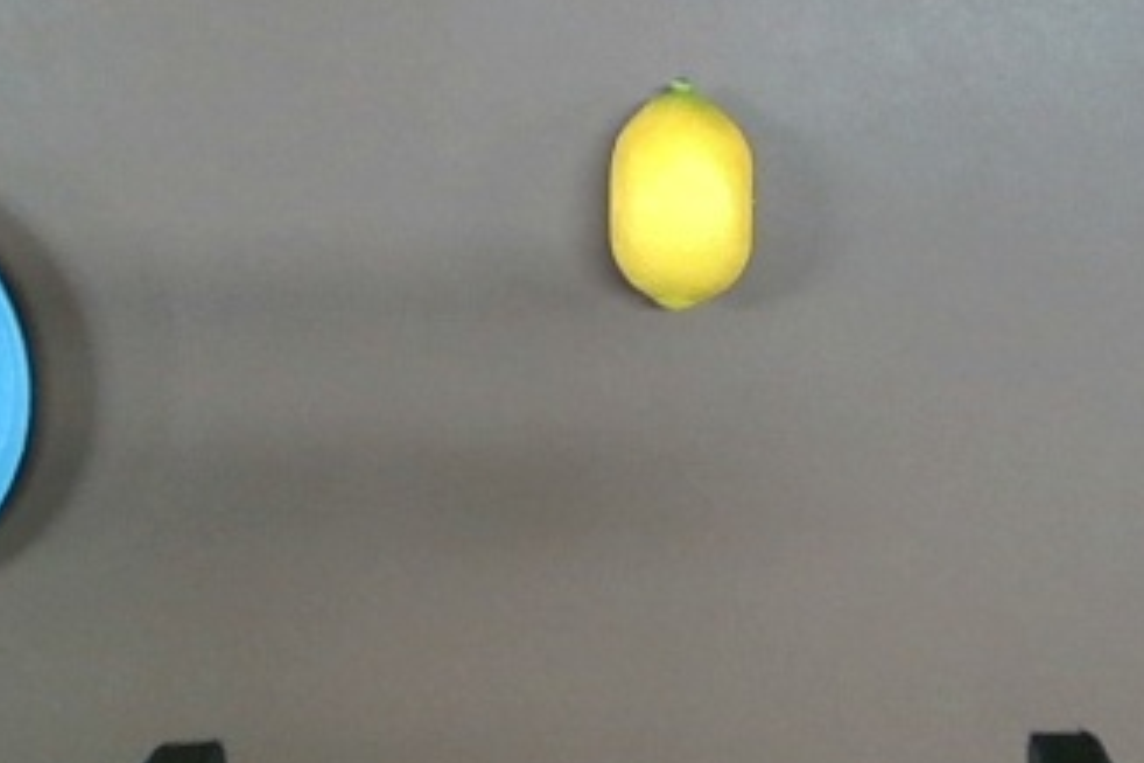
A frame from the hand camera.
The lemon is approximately 0.06 meters in width.
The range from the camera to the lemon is 0.54 meters.
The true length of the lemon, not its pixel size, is 0.09 meters.
